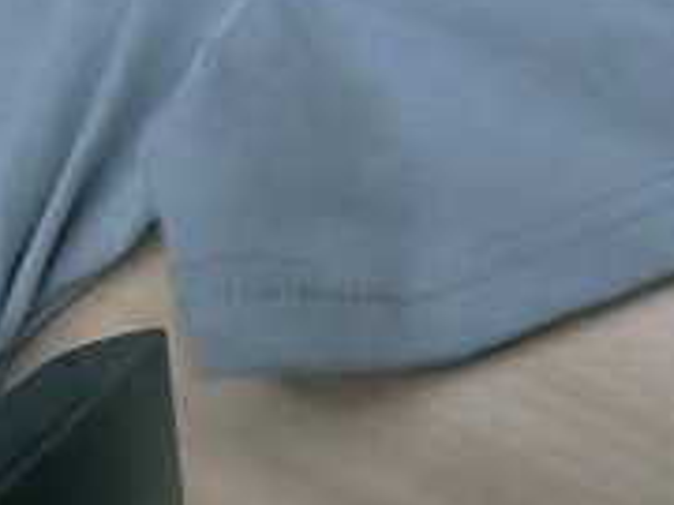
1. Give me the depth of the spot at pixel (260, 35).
16.8 centimetres
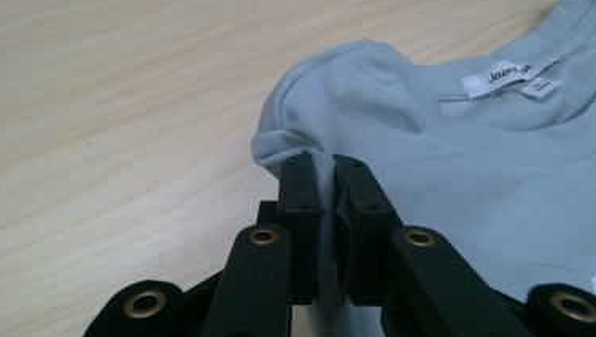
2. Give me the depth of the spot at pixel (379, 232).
7.8 centimetres
